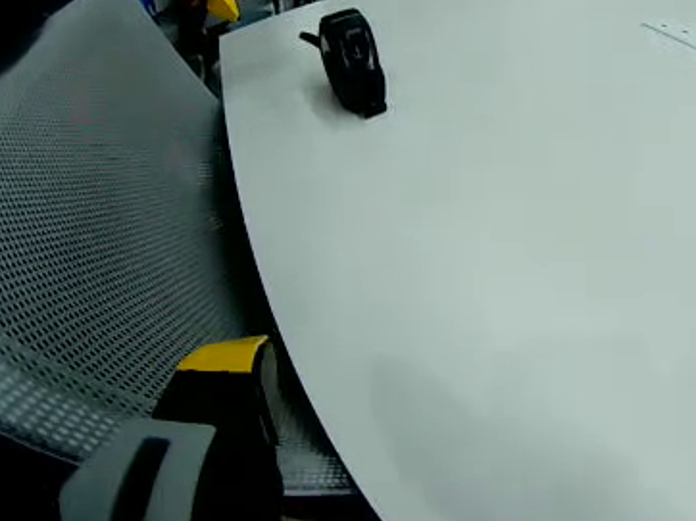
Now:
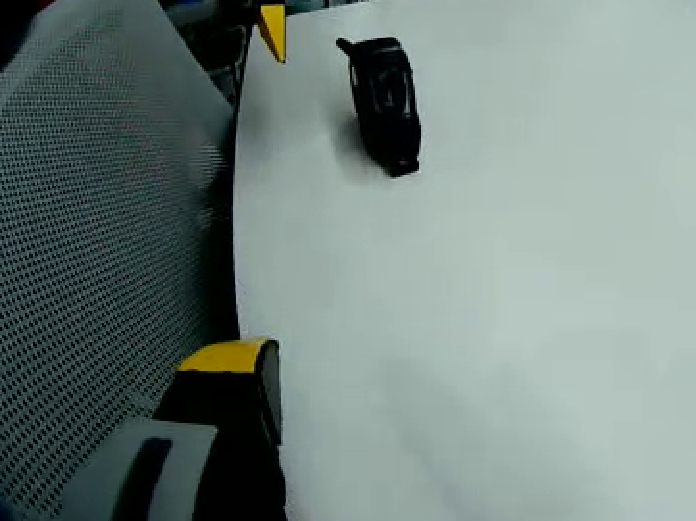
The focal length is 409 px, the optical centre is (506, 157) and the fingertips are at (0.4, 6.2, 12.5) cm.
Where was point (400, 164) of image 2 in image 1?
[371, 106]
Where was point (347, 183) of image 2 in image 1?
[327, 129]
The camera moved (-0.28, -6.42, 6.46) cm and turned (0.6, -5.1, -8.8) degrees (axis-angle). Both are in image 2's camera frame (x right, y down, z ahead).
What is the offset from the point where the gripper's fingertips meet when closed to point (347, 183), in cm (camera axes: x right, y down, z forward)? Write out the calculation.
Match in image 1: (327, 129)
Lens distortion: too large to triangulate
Estimated depth ≈ 30.2 cm
Right of the camera ≈ -12.5 cm
Down from the camera ≈ 2.1 cm
Offset = (right, down, depth) - fingertips = (-12.5, 2.1, 30.2) - (0.4, 6.2, 12.5) = (-12.9, -4.1, 17.7) cm
Between the fingers? no
